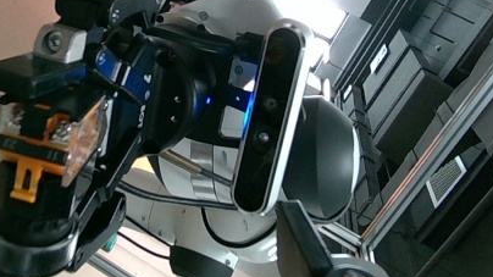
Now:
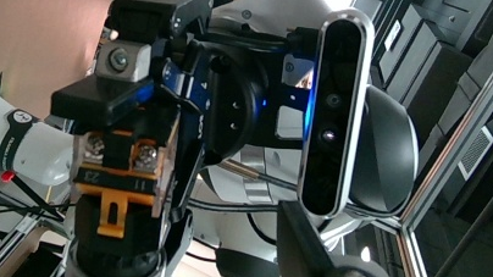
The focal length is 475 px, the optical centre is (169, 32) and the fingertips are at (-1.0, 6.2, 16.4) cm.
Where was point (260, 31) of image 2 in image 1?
[214, 32]
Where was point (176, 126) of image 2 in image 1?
[100, 108]
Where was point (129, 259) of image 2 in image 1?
[41, 224]
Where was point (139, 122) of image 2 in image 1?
[67, 101]
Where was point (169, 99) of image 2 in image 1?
[100, 83]
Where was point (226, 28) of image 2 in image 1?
[182, 27]
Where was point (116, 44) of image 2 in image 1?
[55, 27]
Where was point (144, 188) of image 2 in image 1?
[56, 158]
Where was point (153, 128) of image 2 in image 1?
[78, 107]
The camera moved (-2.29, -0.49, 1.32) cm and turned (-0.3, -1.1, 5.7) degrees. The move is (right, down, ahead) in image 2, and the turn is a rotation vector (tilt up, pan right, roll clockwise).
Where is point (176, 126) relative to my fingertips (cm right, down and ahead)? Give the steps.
Same point in image 1: (100, 108)
Lens distortion: small
Without the rotation = (100, 108) rotated by (0.3, 1.1, -5.7) degrees = (117, 111)
Disparity in x = 117 - 176 = -59 px
Pixels from centre = 117 - 169 = -52 px
Depth = (focal length × move right - pixels from centre × move ahead) / disparity = (475 × (-2.29) - (-52) × 1.32) / (-59) = (-1087.75 - (-68.64)) / (-59) = -1019.11 / (-59) = 17.3 cm
Right of the camera = (x - centre x) × depth / focal length = (176 - 169) × 17.3 / 475 = 0.3 cm
Down from the camera = (y - centre y) × depth / focal length = (126 - 32) × 17.3 / 475 = 3.4 cm
From the fingertips = (right, down, depth) - fingertips = (0.3, 3.4, 17.3) - (-1.0, 6.2, 16.4) = (1.3, -2.8, 0.9) cm
Would closing now pinch that exact spot? no
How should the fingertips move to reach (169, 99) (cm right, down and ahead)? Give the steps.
Same point in image 1: (100, 83)
Lens distortion: small
Without the rotation = (100, 83) rotated by (0.3, 1.1, -5.7) degrees = (115, 86)
Disparity in x = 115 - 169 = -54 px
Pixels from centre = 115 - 169 = -54 px
Depth = (focal length × move right - pixels from centre × move ahead) / disparity = (475 × (-2.29) - (-54) × 1.32) / (-54) = (-1087.75 - (-71.28)) / (-54) = -1016.47 / (-54) = 18.8 cm
Right of the camera = (x - centre x) × depth / focal length = (169 - 169) × 18.8 / 475 = 0.0 cm
Down from the camera = (y - centre y) × depth / focal length = (99 - 32) × 18.8 / 475 = 2.7 cm
From the fingertips = (right, down, depth) - fingertips = (0.0, 2.7, 18.8) - (-1.0, 6.2, 16.4) = (1.0, -3.5, 2.4) cm
Would closing now pinch that exact spot? no
